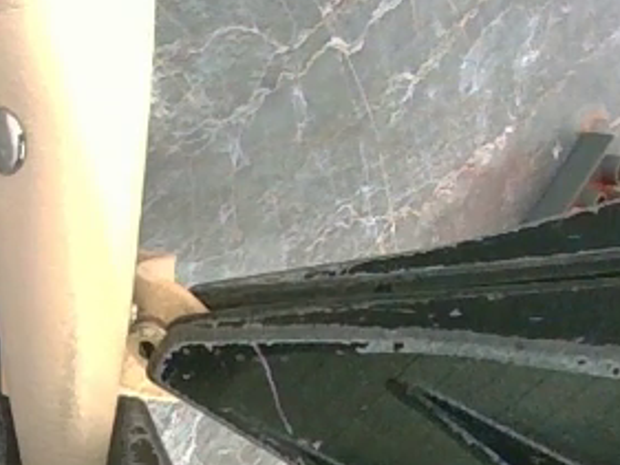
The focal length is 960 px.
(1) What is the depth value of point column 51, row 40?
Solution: 0.093 meters.
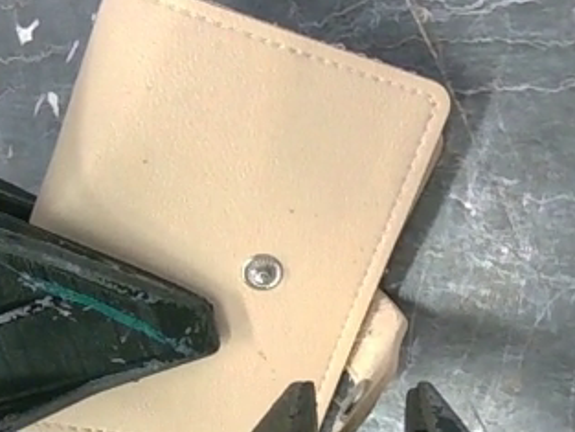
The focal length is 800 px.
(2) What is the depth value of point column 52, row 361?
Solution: 0.173 meters.
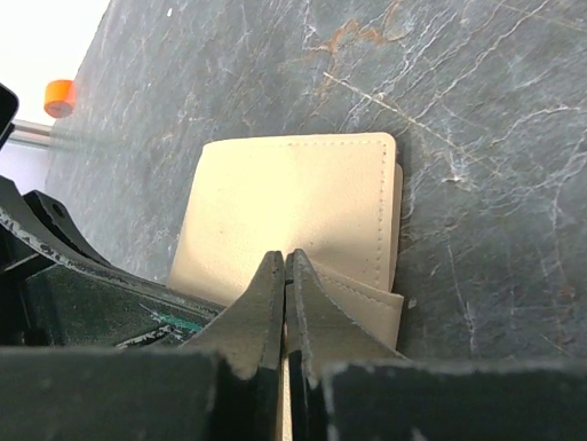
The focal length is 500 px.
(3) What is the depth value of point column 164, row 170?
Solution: 0.316 meters.
